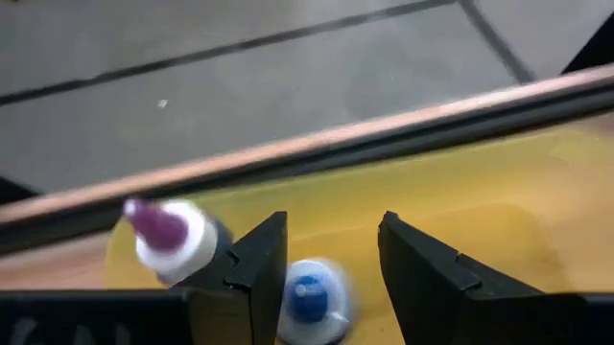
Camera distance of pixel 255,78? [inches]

Pixel 255,78 is at a depth of 59.9 in.

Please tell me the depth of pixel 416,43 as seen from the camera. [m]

Relative to the camera, pixel 416,43 sits at a depth of 1.529 m.

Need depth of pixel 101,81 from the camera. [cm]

From the lens, pixel 101,81 is about 162.5 cm away.

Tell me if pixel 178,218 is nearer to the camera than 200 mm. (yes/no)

Yes

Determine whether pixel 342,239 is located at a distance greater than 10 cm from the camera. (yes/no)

Yes

